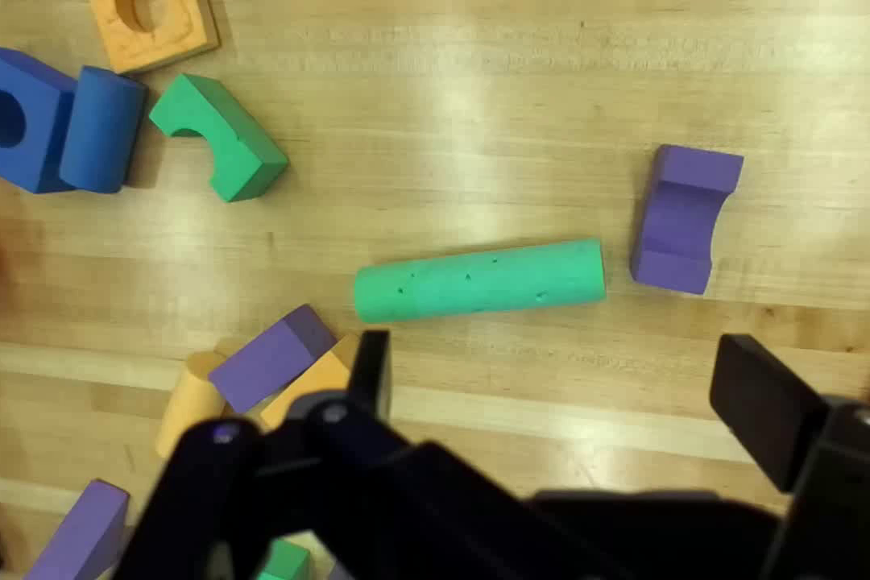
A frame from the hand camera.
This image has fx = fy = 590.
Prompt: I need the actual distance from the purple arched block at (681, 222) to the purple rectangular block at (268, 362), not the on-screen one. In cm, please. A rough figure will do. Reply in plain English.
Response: As the crow flies, the purple arched block at (681, 222) to the purple rectangular block at (268, 362) is 27 centimetres.

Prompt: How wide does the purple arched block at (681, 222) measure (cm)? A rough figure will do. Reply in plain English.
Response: A gripper closing on the purple arched block at (681, 222) needs an opening of about 4 centimetres.

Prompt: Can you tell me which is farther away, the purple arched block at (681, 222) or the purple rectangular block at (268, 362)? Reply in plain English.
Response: In terms of distance to the camera, between the purple arched block at (681, 222) and the purple rectangular block at (268, 362) the larger belongs to the purple rectangular block.

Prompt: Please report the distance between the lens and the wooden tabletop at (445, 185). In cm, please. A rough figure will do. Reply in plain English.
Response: Judging by eye, the wooden tabletop at (445, 185) is 38 centimetres from the camera.

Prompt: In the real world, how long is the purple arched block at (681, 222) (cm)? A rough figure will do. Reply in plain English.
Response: The estimated length of the purple arched block at (681, 222) is 8 centimetres.

